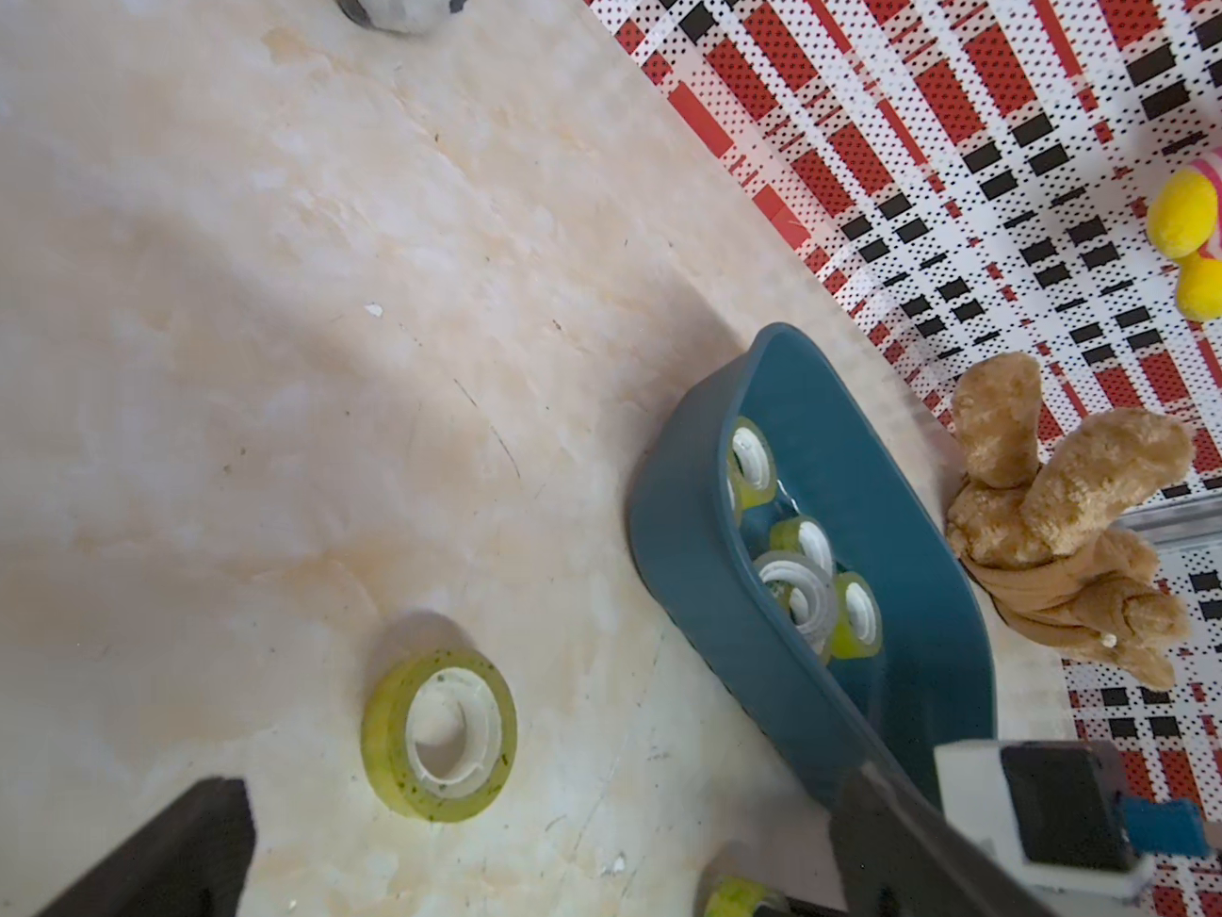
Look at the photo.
Q: If the brown plush and the tape roll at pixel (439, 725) were lined up directly in front of the lens without changing how far each is from it, which would be at least partly hidden, the brown plush or the tape roll?
A: The brown plush.
Q: Reading the picture like a line of English text, which of the brown plush or the tape roll would you reach last?
A: The brown plush.
Q: Suppose a radar at the camera lens pinged once. Would the echo off the tape roll arrive after the echo off the brown plush?
A: No.
Q: Would pushing the tape roll to the left, as seen from the camera, move it toward the brown plush?
A: No.
